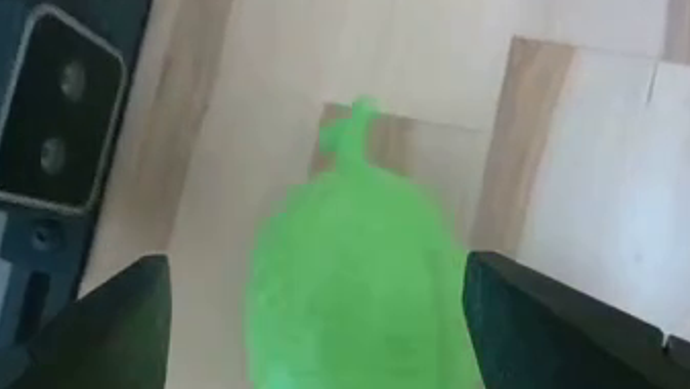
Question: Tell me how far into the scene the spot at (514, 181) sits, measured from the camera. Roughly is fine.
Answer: approximately 171 mm

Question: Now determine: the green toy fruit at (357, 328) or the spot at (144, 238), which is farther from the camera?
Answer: the spot at (144, 238)

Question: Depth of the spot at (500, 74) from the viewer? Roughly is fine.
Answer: approximately 173 mm

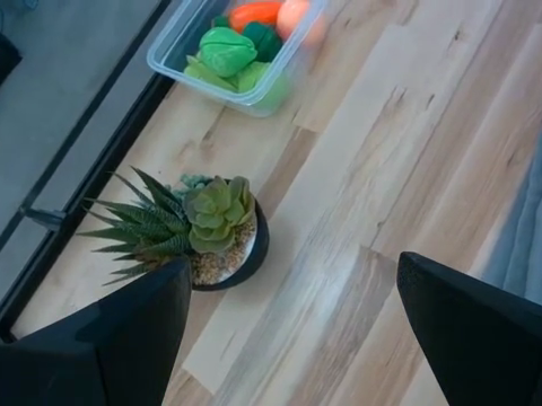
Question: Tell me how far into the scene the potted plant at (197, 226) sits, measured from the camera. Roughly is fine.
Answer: approximately 303 mm

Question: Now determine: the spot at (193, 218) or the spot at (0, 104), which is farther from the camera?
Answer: the spot at (0, 104)

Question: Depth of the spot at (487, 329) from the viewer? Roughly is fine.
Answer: approximately 70 mm

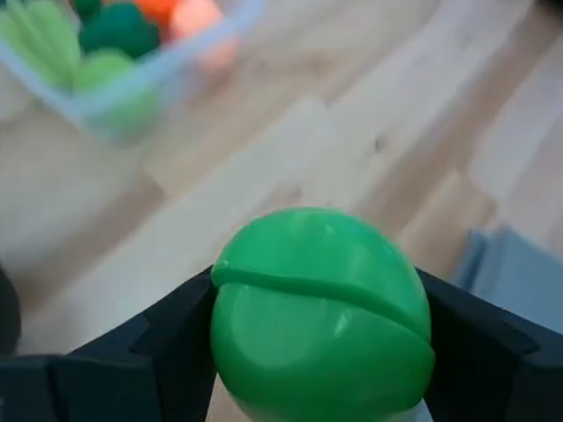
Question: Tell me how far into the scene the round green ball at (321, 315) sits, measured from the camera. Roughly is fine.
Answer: approximately 66 mm

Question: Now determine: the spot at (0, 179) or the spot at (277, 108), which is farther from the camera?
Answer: the spot at (277, 108)

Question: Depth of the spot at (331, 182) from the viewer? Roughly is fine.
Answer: approximately 287 mm

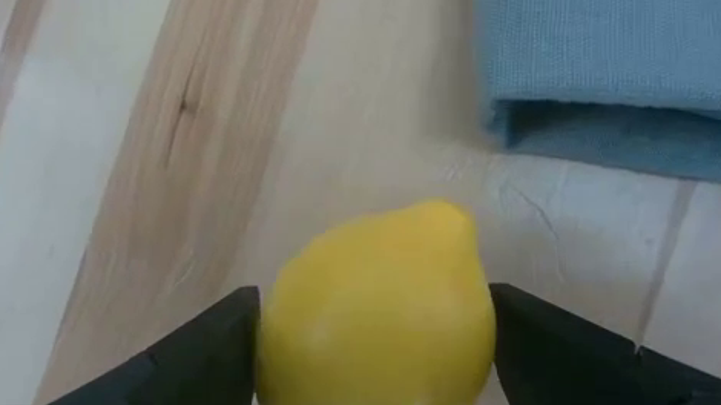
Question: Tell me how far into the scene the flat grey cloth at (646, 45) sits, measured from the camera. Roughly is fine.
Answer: approximately 89 mm

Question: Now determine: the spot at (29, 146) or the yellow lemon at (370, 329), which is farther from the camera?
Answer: the spot at (29, 146)

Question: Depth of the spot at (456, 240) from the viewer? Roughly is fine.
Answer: approximately 85 mm

